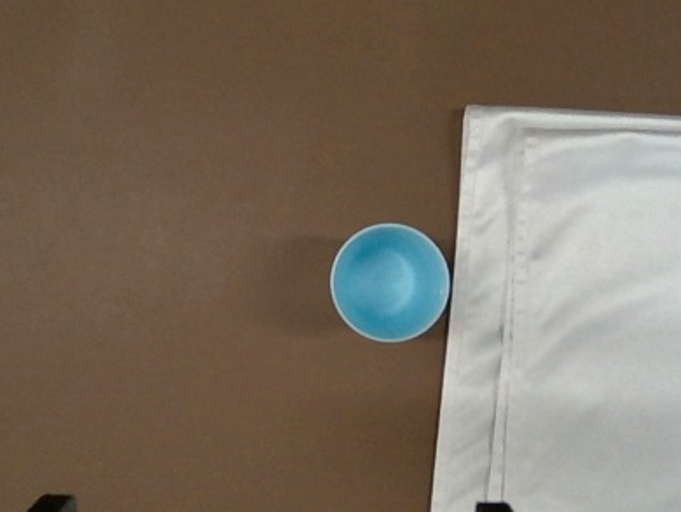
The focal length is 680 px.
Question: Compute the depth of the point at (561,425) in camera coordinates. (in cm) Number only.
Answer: 51.8

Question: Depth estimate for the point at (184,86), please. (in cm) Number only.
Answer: 52.6

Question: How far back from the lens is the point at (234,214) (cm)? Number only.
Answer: 52.3

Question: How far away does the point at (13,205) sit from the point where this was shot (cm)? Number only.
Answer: 52.0

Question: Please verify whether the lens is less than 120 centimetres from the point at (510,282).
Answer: Yes

